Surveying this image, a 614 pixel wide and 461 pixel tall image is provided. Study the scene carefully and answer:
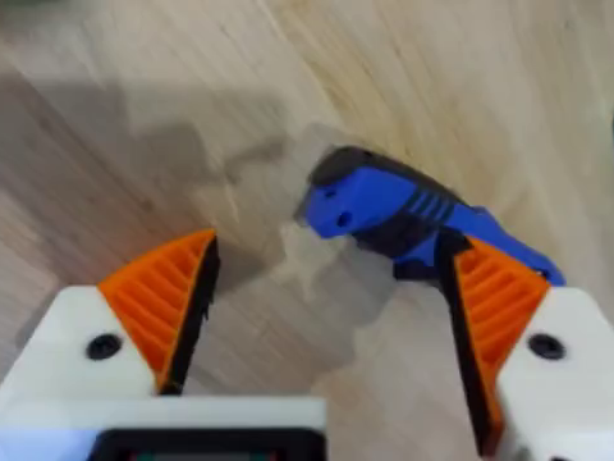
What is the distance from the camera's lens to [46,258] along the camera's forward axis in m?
0.175

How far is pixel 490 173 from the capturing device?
29.3 centimetres

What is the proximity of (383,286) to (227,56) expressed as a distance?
0.482 ft

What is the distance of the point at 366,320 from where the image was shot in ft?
0.862

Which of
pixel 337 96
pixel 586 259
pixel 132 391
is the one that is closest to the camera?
pixel 132 391

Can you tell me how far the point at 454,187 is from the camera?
27.9 cm

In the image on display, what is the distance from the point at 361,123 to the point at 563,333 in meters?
0.136

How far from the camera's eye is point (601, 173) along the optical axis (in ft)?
1.189

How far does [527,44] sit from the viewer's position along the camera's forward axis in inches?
11.24

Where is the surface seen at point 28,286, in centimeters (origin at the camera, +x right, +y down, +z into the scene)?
(-10.2, 2.0, 17.4)

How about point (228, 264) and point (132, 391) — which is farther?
point (228, 264)

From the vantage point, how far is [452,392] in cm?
31.3

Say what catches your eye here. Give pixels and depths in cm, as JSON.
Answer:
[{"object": "blue screwdriver", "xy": [413, 218], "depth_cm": 21.4}]

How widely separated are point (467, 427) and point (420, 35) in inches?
10.21

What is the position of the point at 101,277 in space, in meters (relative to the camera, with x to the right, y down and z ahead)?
(-0.081, 0.018, 0.187)

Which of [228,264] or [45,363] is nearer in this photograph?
[45,363]

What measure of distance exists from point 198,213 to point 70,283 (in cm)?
5.6

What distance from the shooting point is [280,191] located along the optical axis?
0.218m
